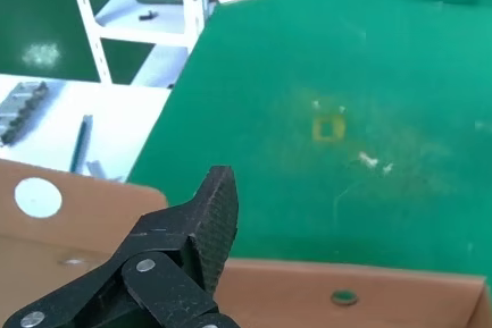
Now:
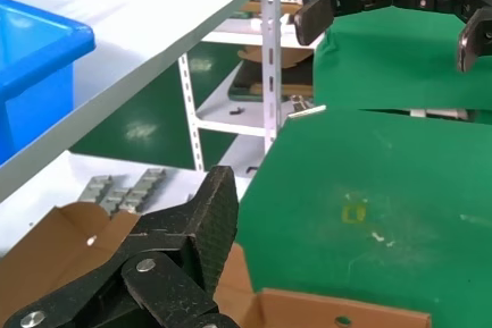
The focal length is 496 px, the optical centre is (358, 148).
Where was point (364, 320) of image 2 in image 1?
[376, 293]
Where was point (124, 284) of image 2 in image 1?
on the gripper
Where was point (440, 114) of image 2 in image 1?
hidden
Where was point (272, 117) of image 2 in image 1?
[195, 0]
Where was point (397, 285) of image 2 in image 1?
[408, 228]
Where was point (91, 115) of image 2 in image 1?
out of view
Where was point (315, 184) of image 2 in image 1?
[267, 89]
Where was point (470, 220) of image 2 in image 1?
[489, 129]
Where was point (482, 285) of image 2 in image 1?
out of view
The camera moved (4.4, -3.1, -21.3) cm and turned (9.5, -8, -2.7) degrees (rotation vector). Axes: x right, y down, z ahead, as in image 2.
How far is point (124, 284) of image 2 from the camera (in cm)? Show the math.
In image 1: it moves with the camera, so can't triangulate
Depth by eye ≈ 10.6 cm
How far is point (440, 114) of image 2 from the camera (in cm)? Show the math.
In image 1: hidden, so can't triangulate
Depth by eye ≈ 143.5 cm
